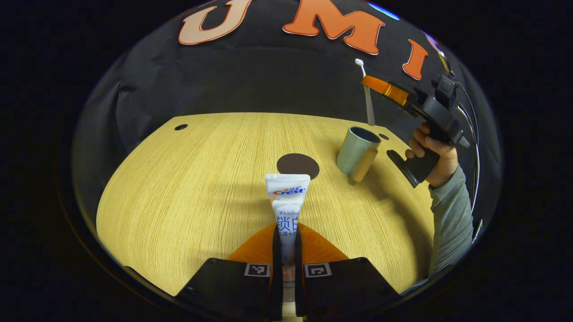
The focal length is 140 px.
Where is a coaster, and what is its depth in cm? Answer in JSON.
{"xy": [297, 166], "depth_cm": 31.6}
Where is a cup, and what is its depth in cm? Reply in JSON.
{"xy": [358, 150], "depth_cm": 25.8}
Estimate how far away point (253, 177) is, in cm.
27.6
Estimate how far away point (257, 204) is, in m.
0.227
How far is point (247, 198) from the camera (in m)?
0.233
